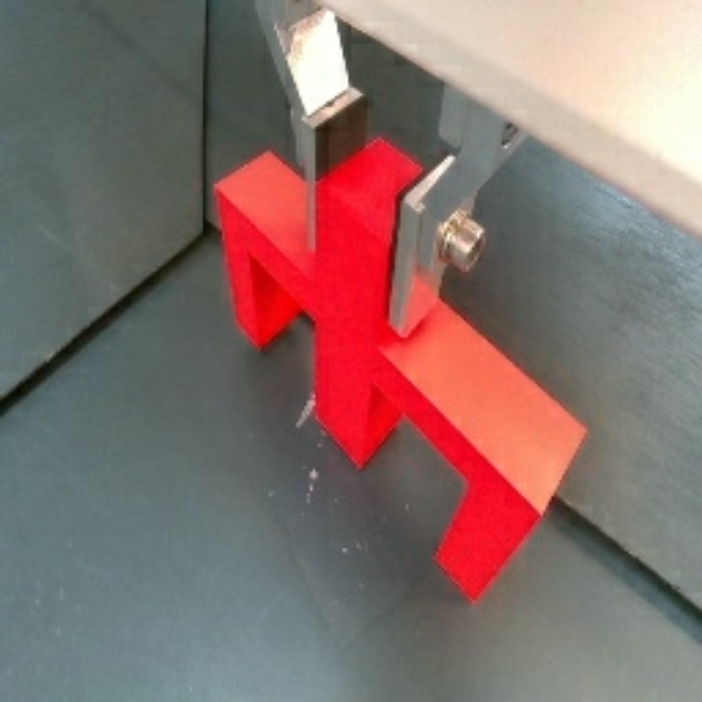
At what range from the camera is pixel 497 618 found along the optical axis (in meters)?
0.170

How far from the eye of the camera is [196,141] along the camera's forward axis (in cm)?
28.0

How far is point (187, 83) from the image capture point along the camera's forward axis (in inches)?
10.96

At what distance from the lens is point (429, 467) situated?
20.4 cm

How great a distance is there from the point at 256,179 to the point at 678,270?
7.00 inches

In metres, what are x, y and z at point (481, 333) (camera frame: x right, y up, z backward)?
(0.066, 0.007, -0.204)

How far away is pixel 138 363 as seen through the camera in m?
0.234

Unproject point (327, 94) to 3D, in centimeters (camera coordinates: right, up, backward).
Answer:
(-0.5, 6.0, -13.1)

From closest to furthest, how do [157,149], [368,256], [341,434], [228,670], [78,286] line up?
[368,256] → [228,670] → [341,434] → [78,286] → [157,149]

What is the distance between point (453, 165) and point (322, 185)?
4.8 cm

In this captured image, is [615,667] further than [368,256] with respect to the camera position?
Yes

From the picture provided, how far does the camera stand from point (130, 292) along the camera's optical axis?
9.97 inches

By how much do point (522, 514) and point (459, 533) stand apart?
0.119 feet

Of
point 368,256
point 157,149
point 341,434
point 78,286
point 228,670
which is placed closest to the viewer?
point 368,256

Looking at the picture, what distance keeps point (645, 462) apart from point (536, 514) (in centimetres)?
8.3

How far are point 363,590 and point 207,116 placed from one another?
0.244 meters

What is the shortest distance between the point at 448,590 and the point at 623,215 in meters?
0.139

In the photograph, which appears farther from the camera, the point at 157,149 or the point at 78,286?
the point at 157,149

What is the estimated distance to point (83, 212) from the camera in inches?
9.40

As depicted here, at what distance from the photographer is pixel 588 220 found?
18.5 centimetres

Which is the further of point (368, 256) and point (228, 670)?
point (228, 670)

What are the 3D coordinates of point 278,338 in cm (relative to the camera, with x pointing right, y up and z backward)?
(-3.6, 0.7, -24.3)

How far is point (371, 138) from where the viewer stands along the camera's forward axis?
9.13 inches
